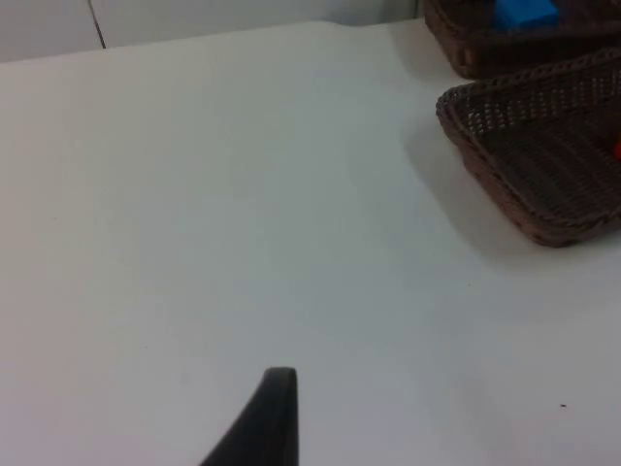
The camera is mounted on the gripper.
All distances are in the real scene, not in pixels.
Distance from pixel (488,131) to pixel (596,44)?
16.9 cm
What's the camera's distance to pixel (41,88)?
67.1 cm
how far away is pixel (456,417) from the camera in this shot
41.4 cm
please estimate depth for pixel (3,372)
44.1 cm
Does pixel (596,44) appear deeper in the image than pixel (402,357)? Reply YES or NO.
YES
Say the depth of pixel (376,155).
59.1 cm
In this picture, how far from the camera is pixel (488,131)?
57.5 cm
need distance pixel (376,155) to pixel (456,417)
27.5 cm
